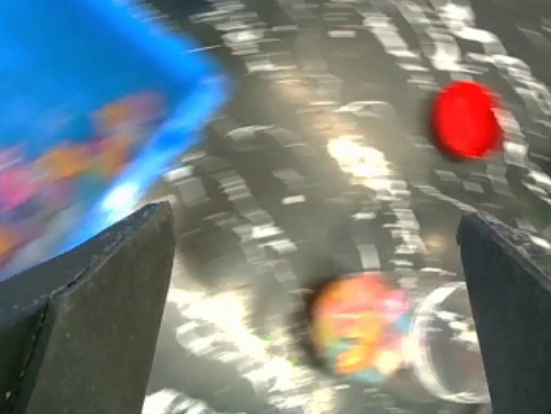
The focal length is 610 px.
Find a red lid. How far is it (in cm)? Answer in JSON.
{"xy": [467, 127], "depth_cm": 51.0}
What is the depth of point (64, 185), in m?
0.349
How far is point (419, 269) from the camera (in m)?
0.467
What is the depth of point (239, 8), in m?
0.437
